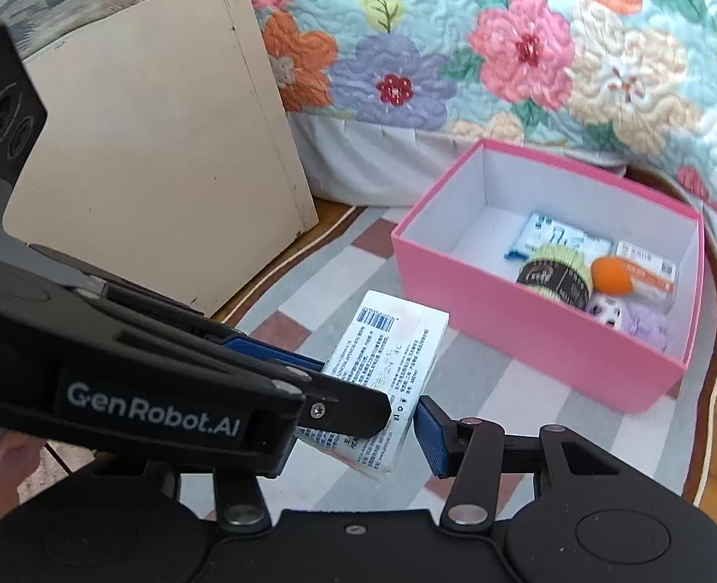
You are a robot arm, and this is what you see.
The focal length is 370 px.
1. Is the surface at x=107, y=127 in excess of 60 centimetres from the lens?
Nope.
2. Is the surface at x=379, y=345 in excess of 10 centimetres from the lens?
Yep.
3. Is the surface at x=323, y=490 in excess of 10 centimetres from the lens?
Yep.
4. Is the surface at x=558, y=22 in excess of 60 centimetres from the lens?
Nope.
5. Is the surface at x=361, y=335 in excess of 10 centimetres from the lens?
Yep.
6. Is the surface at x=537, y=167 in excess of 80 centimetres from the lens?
Nope.
